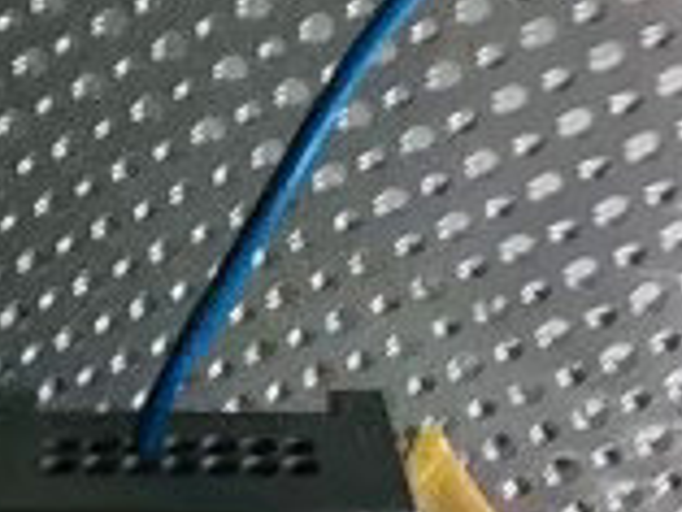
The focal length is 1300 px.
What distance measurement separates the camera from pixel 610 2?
38.4cm

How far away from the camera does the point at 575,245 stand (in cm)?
40.2

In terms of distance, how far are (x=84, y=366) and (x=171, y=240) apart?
0.172ft

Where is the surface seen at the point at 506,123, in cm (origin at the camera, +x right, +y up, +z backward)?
(4.8, 3.9, -39.4)

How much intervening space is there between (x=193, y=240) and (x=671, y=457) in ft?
0.53

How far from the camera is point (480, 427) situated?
41.8cm

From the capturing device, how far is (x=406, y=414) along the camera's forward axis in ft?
1.38

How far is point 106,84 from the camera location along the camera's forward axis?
39.9cm

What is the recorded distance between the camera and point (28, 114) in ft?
1.32

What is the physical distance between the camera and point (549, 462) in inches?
16.51

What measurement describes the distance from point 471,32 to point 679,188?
0.07 metres

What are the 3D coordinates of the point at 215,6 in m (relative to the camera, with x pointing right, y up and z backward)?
(-0.038, 0.075, -0.391)

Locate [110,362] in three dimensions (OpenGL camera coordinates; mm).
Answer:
(-75, -35, -422)

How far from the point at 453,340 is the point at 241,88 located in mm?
102

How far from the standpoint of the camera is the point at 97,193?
408 mm

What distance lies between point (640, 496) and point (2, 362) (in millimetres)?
208

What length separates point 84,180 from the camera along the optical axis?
1.335ft

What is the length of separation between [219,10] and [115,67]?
0.04 m
